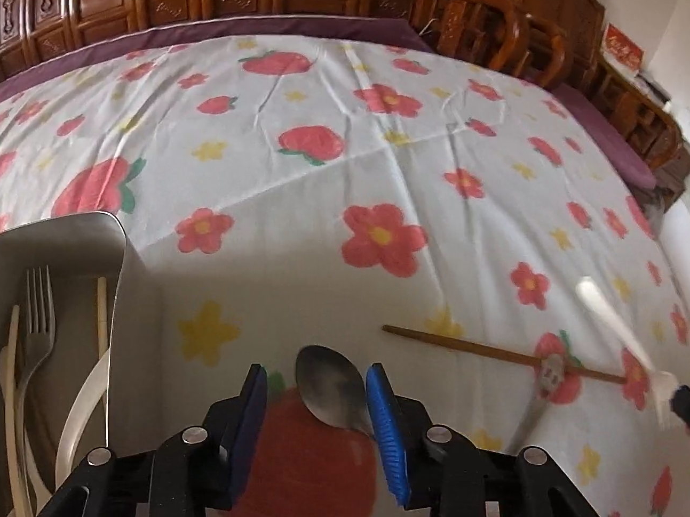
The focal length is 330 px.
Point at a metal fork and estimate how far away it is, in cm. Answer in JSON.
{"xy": [40, 319], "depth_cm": 14.4}
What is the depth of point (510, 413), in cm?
15.1
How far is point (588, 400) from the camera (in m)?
0.156
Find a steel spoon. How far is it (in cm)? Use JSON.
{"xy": [331, 386], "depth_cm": 14.6}
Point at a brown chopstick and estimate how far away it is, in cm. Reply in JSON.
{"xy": [441, 341], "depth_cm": 16.6}
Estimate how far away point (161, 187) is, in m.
0.203
